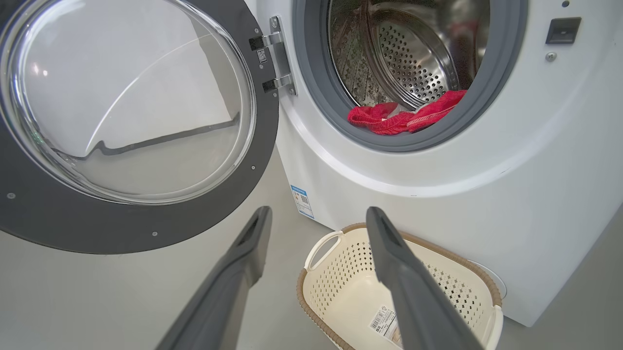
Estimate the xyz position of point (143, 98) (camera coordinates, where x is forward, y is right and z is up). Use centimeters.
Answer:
(35.7, -25.4, 14.7)

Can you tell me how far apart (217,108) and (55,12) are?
227mm

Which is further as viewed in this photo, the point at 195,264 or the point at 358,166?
the point at 195,264

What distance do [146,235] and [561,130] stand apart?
549 millimetres

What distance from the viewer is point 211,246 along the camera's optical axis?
0.78m

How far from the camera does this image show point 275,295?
0.59 m

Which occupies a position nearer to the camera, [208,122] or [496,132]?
[496,132]

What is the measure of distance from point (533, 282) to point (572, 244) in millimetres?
100

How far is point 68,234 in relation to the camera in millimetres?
294

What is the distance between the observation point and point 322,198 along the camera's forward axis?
63.5cm

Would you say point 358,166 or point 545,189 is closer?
point 545,189

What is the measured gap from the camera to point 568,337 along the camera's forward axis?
0.39 m

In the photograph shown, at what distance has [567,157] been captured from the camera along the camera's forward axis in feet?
0.79

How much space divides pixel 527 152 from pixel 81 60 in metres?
0.56

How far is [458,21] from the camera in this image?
53.7cm

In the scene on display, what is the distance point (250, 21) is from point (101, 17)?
21.7 cm

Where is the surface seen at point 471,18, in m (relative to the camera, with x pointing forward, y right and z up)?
(0.514, 0.363, 0.398)

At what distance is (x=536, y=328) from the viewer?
41.8cm

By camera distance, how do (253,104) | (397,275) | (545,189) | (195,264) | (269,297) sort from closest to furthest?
1. (397,275)
2. (545,189)
3. (253,104)
4. (269,297)
5. (195,264)

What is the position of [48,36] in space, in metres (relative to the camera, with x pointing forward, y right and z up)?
(0.256, -0.305, 0.185)

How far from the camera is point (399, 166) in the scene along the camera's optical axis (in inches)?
16.92

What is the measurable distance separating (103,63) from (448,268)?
625 millimetres

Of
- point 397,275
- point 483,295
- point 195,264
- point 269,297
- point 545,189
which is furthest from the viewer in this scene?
point 195,264
